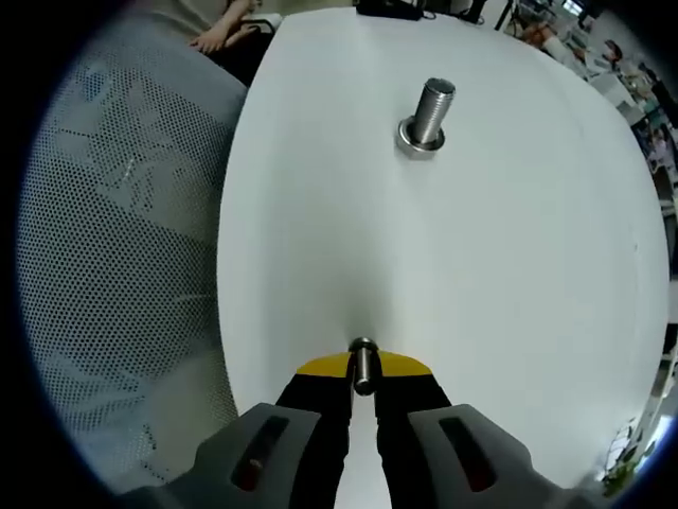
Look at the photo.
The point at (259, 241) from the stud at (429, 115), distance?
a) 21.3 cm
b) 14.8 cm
b)
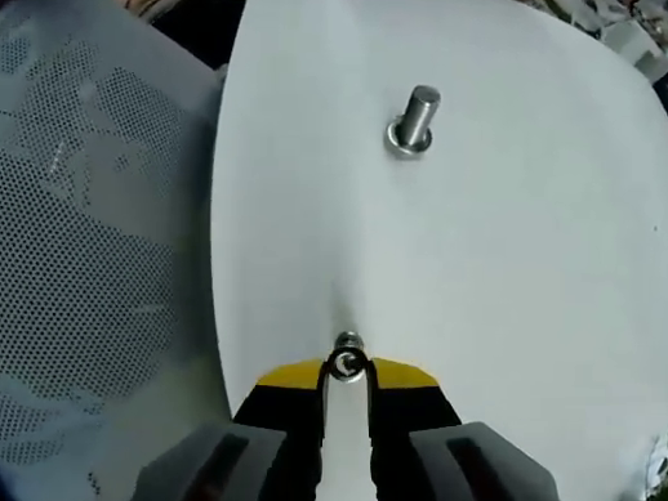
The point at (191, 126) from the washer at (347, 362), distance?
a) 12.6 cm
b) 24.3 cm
b)
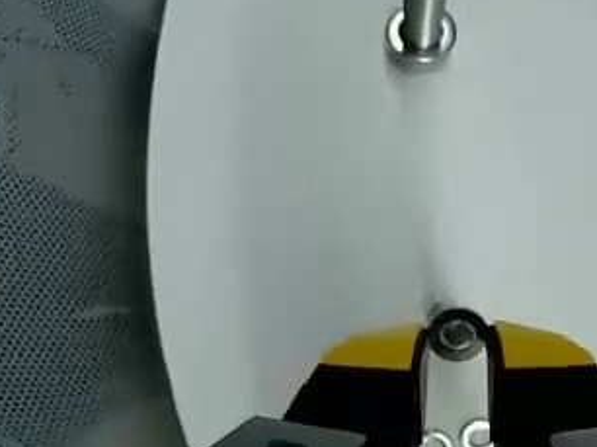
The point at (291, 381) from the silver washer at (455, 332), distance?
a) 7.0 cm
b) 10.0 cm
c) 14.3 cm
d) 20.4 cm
b)
